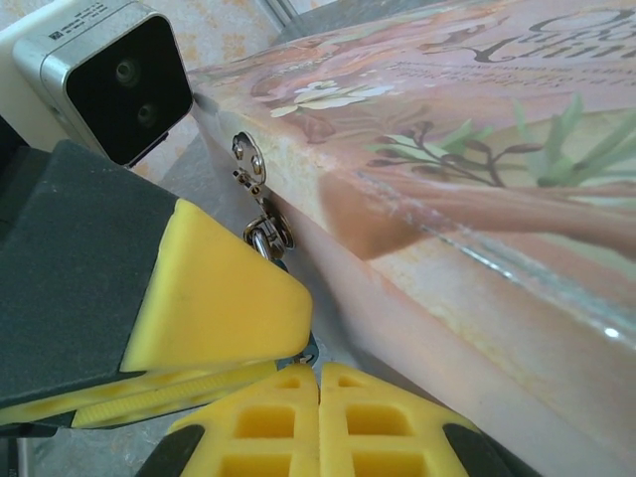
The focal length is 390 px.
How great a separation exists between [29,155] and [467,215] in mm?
96

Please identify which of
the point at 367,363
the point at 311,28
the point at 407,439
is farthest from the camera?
the point at 311,28

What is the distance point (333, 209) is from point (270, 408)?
0.04 m

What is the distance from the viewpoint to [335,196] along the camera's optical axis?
7.6cm

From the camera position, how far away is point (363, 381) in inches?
3.16

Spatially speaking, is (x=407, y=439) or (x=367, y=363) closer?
(x=407, y=439)

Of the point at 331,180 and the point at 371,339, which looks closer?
the point at 331,180

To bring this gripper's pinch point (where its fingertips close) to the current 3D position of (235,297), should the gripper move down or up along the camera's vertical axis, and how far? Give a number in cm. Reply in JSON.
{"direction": "up", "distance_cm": 2.2}

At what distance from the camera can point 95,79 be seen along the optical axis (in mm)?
119

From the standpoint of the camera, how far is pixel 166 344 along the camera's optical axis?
69mm

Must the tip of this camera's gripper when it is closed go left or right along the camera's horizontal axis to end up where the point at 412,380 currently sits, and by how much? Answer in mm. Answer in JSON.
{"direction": "right", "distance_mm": 19}

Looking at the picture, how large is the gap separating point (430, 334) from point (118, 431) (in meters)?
0.35

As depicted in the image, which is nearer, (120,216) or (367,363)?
(120,216)

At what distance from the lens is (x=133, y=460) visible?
0.29 meters

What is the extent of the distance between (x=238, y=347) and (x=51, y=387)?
3.2cm

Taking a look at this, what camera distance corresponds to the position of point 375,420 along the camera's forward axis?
0.237ft

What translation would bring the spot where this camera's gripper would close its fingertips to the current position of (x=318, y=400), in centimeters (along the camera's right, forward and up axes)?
(-0.1, -2.1, 0.4)

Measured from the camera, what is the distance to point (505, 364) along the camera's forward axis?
0.174 feet

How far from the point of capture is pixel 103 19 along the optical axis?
125mm

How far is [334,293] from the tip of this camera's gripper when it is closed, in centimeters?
2.3

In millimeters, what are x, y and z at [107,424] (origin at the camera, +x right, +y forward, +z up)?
(-59, 106, -52)

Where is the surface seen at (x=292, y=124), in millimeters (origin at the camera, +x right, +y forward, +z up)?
(-7, 96, 27)

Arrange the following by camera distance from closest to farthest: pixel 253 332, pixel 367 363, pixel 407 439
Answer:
pixel 407 439 → pixel 253 332 → pixel 367 363

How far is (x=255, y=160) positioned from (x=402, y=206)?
60 mm

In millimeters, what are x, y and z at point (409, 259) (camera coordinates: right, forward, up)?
(14, 62, -4)

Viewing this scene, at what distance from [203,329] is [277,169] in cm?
4.3

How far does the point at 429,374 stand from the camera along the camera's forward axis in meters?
0.08
